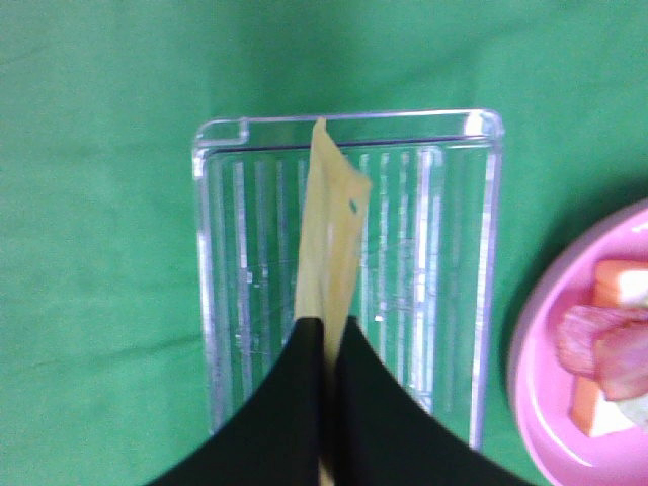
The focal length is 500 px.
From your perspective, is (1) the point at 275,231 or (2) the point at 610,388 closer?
(1) the point at 275,231

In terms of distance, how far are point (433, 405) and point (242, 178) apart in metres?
0.178

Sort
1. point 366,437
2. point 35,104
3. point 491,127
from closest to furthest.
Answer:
1. point 366,437
2. point 35,104
3. point 491,127

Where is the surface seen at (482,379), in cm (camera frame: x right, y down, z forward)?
(9.7, 9.6, 30.5)

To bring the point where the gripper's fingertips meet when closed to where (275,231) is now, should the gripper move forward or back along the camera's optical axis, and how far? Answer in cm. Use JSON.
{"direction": "forward", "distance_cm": 13.8}

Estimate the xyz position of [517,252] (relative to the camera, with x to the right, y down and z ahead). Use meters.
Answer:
(0.112, 0.018, 0.288)

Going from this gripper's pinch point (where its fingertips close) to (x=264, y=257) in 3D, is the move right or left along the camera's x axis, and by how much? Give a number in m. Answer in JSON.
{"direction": "left", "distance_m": 0.030}

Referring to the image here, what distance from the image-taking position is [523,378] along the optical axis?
28.4 cm

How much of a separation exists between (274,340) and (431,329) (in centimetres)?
9.1

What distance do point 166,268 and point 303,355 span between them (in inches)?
6.95

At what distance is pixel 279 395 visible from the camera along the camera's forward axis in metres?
0.083

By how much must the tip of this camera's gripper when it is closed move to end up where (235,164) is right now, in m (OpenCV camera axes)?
(-0.043, -0.060, 0.127)

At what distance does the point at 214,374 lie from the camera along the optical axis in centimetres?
27.2

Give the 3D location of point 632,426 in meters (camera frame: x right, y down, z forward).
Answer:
(0.188, 0.125, 0.305)

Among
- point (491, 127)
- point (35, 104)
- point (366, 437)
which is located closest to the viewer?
point (366, 437)

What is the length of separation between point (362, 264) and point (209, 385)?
4.18 inches

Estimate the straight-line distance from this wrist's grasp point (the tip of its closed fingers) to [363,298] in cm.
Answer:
15.9

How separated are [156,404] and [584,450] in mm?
267

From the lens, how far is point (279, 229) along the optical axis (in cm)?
25.9

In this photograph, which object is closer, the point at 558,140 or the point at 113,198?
the point at 113,198

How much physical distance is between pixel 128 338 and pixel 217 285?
0.053 meters

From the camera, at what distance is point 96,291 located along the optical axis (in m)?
0.252

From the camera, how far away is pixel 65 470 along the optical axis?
27.1cm

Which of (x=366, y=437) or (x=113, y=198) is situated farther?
(x=113, y=198)

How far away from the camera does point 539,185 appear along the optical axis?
10.99 inches

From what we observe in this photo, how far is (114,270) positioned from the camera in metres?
0.251

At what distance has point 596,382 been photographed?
11.10 inches
